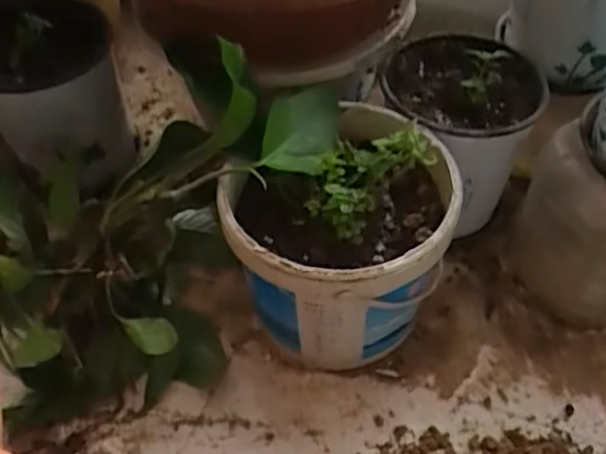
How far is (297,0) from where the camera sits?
54.6 centimetres

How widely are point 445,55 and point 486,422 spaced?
36.9 cm

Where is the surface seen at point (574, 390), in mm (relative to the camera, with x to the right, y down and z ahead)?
(261, 157, 607)

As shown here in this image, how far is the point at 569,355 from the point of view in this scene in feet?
2.07

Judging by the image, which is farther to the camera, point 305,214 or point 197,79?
point 197,79

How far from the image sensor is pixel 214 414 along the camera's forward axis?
61.3 cm

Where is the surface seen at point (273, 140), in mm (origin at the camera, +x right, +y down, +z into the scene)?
(-26, -77, 578)

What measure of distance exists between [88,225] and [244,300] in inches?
7.16

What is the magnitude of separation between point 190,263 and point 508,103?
376 millimetres

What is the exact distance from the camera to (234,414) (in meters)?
0.61

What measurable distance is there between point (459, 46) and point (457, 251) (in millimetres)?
219

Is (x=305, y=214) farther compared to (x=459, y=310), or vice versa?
(x=459, y=310)

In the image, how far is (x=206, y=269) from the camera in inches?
28.56

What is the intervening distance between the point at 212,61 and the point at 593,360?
47.3cm

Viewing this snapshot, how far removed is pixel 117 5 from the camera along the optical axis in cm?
75.7

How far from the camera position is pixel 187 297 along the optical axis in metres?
0.72

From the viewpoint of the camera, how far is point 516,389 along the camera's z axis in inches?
24.12

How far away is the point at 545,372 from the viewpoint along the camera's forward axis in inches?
24.37

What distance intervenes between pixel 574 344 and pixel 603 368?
3.5 cm

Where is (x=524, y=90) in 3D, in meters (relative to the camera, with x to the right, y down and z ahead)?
(0.214, -0.132, 0.611)

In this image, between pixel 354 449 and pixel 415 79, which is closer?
pixel 354 449
